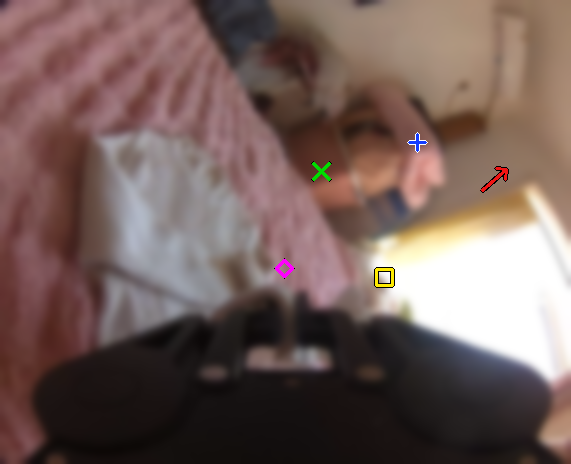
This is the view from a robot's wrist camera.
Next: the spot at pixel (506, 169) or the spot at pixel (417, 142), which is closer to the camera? spot at pixel (417, 142)
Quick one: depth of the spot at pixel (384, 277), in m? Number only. 1.79
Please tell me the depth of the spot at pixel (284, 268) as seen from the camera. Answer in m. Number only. 0.67
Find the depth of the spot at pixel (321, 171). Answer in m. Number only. 1.61
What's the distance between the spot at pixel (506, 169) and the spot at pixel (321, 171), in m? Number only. 1.63
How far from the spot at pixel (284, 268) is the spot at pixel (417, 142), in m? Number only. 1.16
